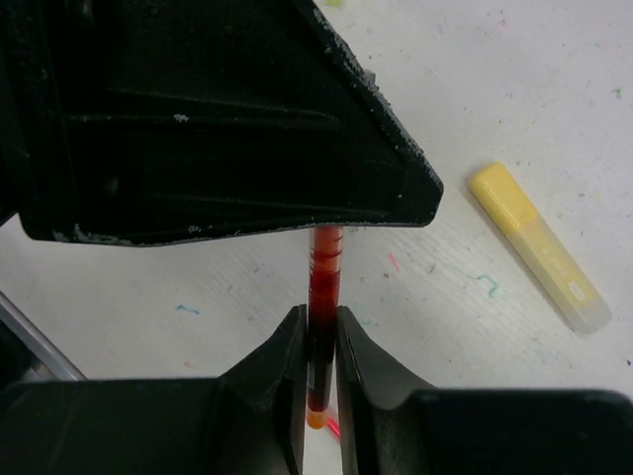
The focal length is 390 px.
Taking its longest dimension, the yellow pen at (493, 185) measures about 12 cm.
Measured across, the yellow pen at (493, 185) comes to 2 cm.
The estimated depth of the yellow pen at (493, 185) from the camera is 23 cm.
